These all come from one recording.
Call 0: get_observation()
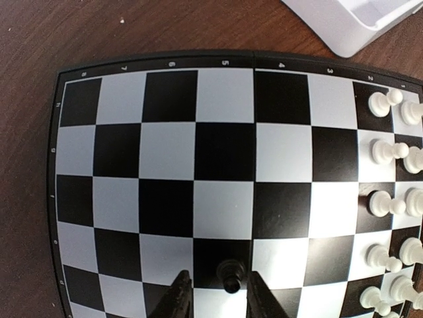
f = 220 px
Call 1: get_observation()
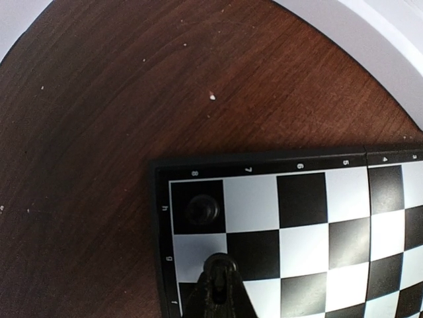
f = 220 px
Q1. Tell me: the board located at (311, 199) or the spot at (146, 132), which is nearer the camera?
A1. board located at (311, 199)

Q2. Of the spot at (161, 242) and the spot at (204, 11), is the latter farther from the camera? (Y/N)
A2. Y

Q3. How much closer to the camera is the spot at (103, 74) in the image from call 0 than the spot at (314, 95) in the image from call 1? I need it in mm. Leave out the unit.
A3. 24

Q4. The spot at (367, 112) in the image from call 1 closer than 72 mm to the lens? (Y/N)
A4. N

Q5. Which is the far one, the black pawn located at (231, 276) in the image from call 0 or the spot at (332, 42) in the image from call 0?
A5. spot at (332, 42) in the image from call 0

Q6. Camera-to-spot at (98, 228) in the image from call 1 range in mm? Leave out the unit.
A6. 150

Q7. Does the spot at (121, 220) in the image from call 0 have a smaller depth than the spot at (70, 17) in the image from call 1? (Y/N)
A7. Y

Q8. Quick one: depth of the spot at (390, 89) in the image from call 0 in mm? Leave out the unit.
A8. 115

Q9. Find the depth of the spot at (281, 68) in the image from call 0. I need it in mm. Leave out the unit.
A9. 119

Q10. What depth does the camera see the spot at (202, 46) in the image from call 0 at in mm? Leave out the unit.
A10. 138

